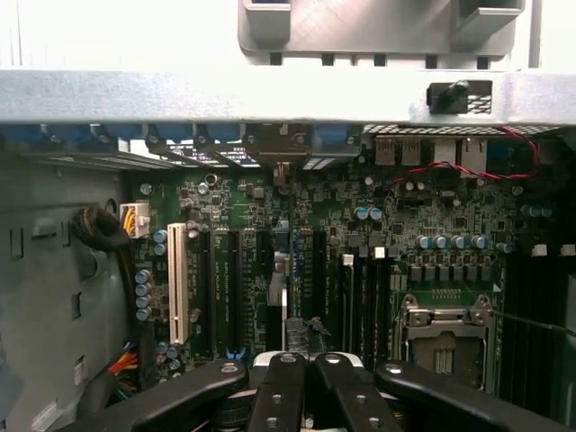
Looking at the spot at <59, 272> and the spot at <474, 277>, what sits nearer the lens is the spot at <59, 272>.
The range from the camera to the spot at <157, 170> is 25 centimeters.
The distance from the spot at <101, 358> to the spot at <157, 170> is 13 centimeters.
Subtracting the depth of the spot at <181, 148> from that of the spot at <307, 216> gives 10 centimeters.
